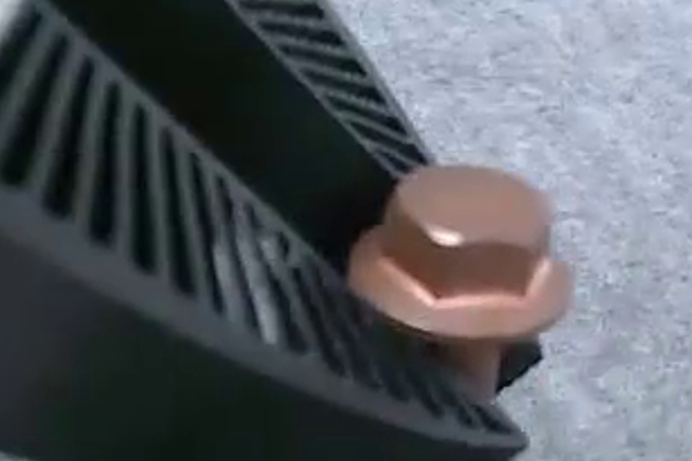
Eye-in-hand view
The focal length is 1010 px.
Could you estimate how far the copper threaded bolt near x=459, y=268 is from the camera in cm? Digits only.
9.4
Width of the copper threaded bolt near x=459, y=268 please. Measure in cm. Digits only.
2.0
